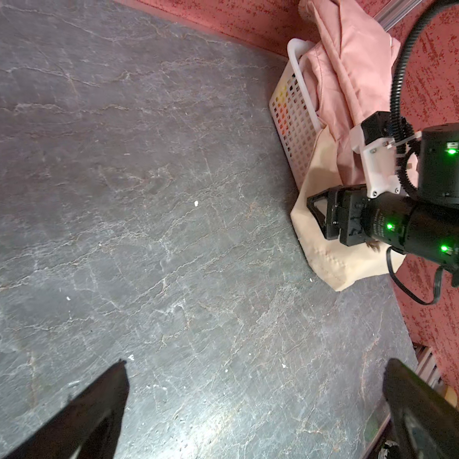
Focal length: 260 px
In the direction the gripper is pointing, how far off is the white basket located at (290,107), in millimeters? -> 415 mm.
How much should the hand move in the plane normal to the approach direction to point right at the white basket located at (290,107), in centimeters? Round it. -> Right by 6 cm, up by 6 cm.
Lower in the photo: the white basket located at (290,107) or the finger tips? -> The finger tips.
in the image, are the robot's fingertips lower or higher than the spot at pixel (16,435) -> Higher.
